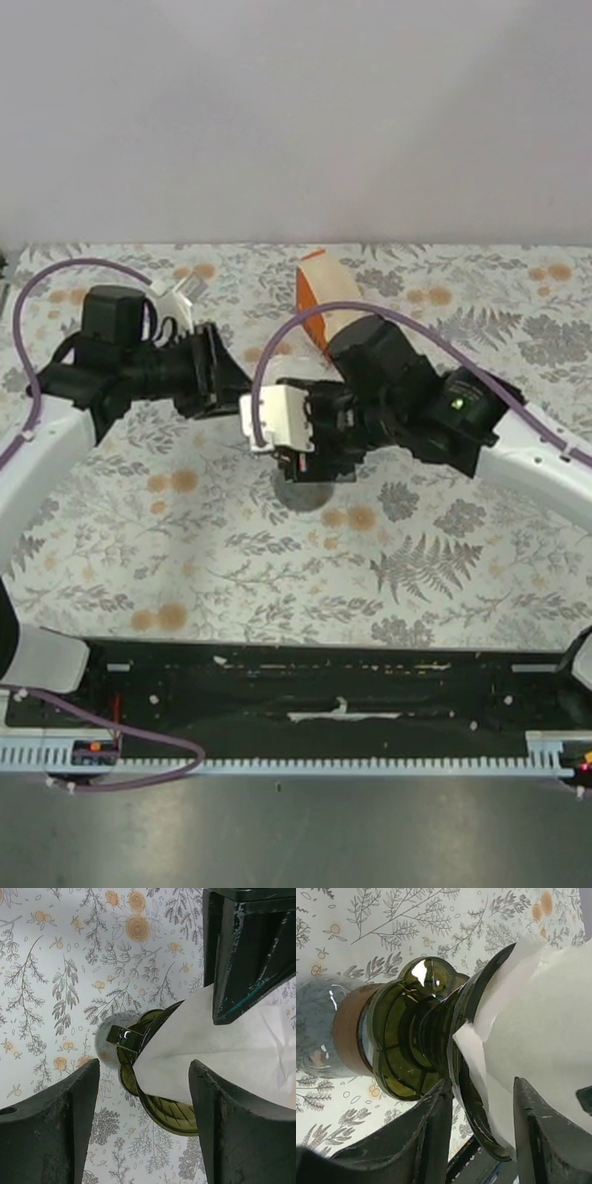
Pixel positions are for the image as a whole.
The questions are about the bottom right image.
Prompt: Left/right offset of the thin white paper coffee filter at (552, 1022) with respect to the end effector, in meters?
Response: right: 0.033 metres

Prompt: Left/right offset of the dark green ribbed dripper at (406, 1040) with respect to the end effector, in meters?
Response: left: 0.045 metres

